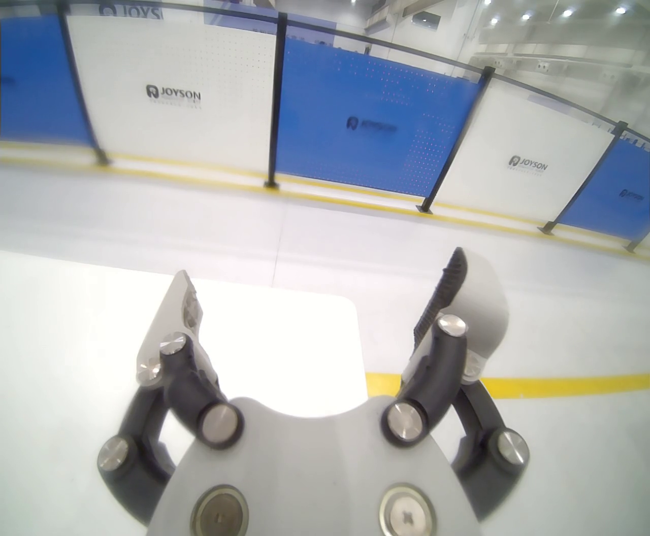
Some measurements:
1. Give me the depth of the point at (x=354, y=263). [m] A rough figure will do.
1.6
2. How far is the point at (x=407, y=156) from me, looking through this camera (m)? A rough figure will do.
2.0
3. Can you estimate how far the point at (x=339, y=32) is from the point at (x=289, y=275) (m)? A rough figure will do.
1.6
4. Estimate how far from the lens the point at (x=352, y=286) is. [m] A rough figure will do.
1.4
